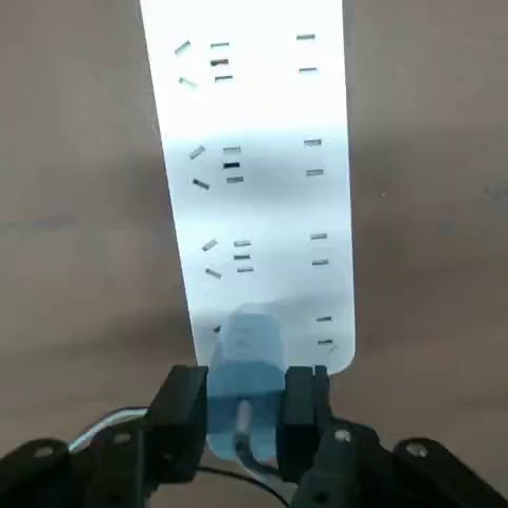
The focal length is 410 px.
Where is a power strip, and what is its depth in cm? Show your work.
Pixel: (250, 73)
Opposite edges: (170, 189), (348, 182)
Size in pixels = √((348 - 170)² + (189 - 182)²) = 178 px
Physical size ≈ 8.0 cm
Depth = focal length × physical size / size in pixels = 410 × 8.0 / 178 = 18.4 cm
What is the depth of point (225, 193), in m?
0.183
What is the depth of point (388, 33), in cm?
18.5
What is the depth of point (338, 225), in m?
0.188
